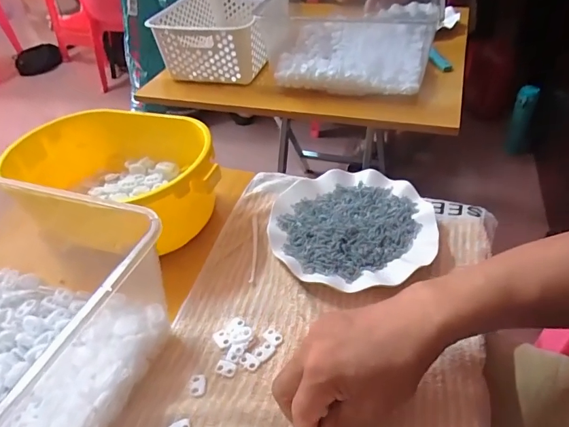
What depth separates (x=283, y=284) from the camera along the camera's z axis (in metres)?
0.441

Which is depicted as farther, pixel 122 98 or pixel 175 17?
pixel 122 98

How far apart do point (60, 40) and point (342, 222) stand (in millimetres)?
2409

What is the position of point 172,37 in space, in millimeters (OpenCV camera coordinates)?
(-203, -321, 771)

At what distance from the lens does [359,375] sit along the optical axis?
28.4 cm

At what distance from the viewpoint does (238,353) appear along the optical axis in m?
0.389

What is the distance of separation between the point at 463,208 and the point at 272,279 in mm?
247

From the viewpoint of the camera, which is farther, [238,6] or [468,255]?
[238,6]

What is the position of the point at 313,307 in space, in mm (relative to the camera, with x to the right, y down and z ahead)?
(29, 92, 416)

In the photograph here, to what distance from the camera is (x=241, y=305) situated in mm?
430

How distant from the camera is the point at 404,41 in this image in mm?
800

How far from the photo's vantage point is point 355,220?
1.592 ft

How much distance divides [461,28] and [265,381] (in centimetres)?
90.7

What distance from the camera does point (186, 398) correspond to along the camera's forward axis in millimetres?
366

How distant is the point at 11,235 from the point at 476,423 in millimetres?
506

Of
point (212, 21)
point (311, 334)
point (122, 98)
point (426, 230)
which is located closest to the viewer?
point (311, 334)

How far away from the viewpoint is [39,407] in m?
0.357

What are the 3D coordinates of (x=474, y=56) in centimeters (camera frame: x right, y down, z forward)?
(67.0, -55.3, 144.8)

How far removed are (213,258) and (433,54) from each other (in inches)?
22.97

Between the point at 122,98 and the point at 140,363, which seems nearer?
the point at 140,363

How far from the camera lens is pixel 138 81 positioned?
1.569 meters

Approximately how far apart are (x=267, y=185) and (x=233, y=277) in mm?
158

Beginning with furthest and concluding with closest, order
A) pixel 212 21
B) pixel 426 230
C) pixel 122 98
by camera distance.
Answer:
pixel 122 98, pixel 212 21, pixel 426 230
